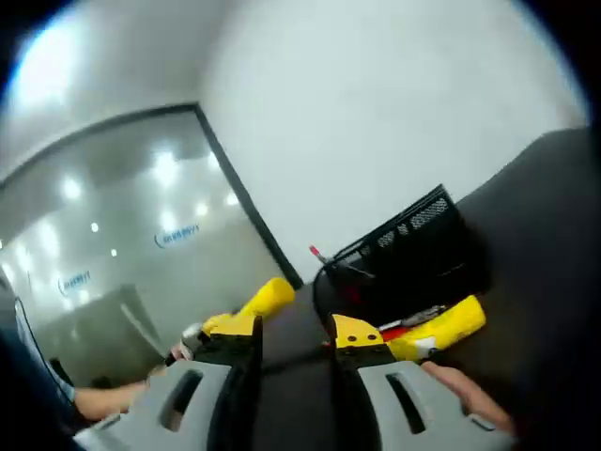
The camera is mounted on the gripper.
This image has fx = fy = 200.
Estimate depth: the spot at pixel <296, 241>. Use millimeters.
952
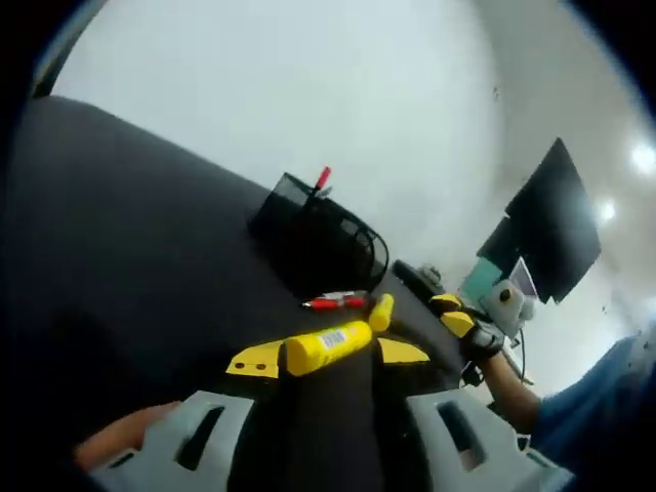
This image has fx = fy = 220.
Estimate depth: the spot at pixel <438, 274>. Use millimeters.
1883
